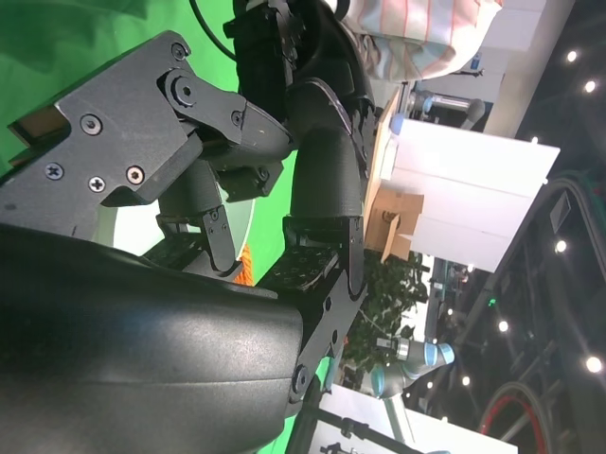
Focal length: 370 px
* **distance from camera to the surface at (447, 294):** 518 cm
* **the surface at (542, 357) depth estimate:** 422 cm
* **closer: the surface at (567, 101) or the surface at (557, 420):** The surface at (557, 420)
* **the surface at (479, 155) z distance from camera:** 231 cm
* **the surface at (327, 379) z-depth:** 172 cm
